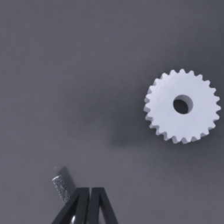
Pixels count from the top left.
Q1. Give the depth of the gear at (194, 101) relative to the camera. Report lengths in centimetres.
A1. 14.9 centimetres.

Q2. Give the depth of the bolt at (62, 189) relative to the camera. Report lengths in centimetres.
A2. 14.2 centimetres.

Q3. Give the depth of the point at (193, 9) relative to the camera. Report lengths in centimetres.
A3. 17.5 centimetres.

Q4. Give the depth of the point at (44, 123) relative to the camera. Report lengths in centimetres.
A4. 15.9 centimetres.

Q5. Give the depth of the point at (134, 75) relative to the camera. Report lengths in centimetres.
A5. 16.5 centimetres.

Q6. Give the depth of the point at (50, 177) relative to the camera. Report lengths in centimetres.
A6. 15.1 centimetres.

